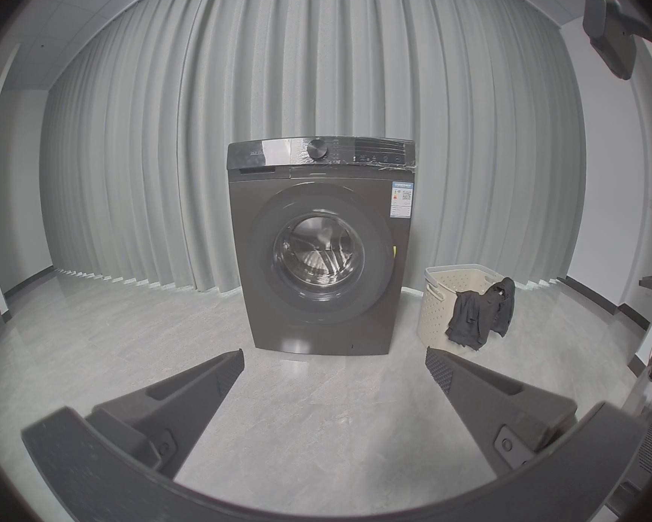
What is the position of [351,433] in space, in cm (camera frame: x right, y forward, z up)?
(7.5, 49.3, -54.4)

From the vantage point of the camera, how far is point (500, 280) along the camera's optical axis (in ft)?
2.379

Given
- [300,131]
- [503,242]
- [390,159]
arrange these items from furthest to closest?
[503,242] > [300,131] > [390,159]

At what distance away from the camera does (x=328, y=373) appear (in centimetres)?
72.7

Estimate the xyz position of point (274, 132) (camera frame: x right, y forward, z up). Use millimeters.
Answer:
(-293, 958, 721)

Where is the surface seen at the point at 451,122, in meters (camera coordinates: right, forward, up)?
(0.762, 0.892, 0.841)

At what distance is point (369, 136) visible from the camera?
0.917 m

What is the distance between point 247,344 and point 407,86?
5.257 feet

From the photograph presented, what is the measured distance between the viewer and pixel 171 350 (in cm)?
76.1

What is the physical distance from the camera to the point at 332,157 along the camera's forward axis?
517 millimetres

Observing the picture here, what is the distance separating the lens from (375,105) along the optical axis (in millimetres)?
852

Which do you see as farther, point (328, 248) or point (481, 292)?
point (481, 292)

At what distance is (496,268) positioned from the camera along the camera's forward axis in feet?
3.790

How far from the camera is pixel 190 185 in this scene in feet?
3.417

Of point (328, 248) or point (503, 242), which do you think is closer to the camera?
point (328, 248)

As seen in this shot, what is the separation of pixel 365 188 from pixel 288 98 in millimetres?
842

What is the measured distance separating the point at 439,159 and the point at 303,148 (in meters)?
0.889

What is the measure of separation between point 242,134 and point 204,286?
3.428 ft

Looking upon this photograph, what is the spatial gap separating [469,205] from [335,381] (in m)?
1.313

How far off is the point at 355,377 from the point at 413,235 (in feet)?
2.977

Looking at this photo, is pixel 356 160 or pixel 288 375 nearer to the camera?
pixel 356 160

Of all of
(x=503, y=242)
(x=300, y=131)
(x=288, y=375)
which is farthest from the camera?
(x=503, y=242)

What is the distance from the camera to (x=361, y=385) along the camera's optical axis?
66.6 cm
